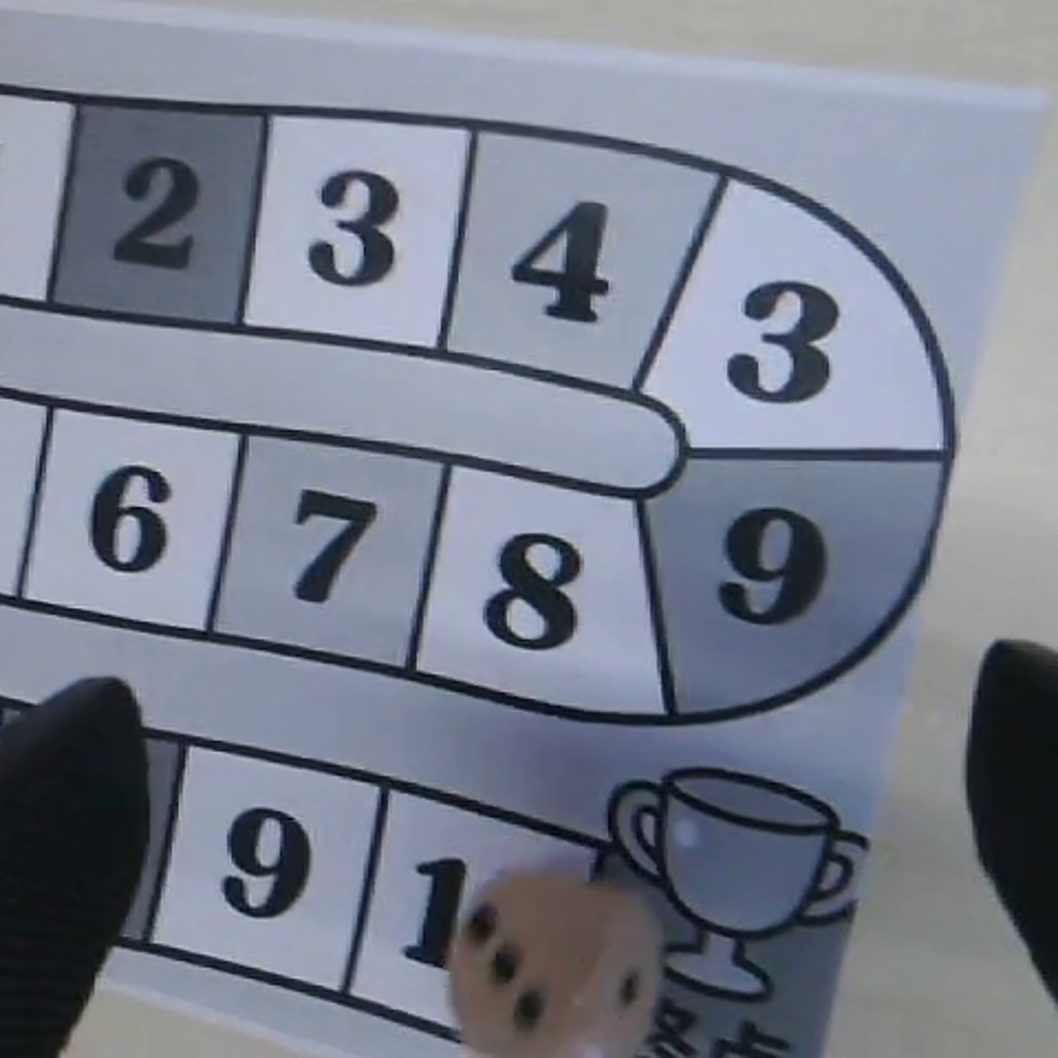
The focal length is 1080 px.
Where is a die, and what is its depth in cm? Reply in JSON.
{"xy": [554, 968], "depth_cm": 19.6}
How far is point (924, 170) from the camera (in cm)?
19.9
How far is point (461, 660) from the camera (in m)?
0.222
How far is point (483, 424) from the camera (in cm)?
22.0
